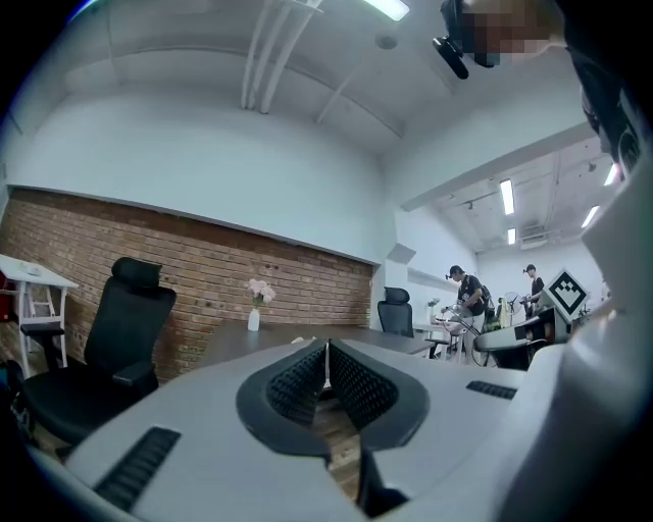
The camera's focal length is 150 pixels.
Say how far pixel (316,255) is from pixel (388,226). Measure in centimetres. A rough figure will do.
I get 88 cm.

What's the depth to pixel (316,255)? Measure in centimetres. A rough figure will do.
About 142 cm.

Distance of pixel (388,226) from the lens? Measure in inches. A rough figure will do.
Approximately 64 in.

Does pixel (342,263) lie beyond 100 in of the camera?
No.

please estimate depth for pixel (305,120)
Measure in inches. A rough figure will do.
59 in.

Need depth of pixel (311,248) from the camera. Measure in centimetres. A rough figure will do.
I'd estimate 141 cm.

